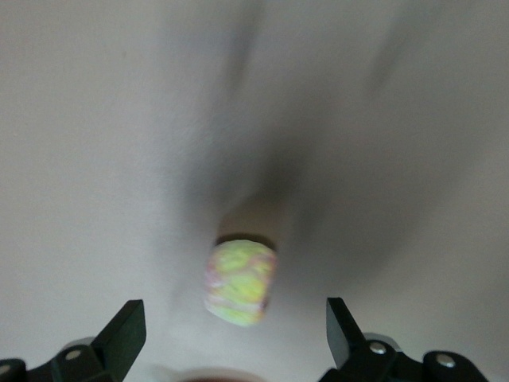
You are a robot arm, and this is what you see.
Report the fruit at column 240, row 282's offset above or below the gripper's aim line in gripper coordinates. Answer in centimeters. down 2.7 centimetres
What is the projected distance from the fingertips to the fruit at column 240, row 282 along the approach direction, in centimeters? ~9.3 centimetres
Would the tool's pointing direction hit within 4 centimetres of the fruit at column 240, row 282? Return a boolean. true
